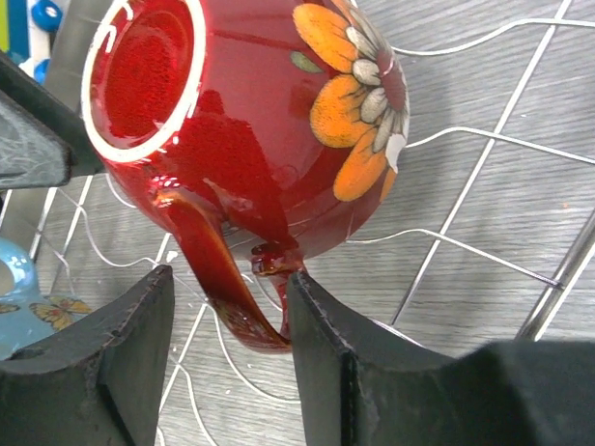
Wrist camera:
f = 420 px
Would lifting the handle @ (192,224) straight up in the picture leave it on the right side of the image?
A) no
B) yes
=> A
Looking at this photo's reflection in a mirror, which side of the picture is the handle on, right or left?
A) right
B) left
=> A
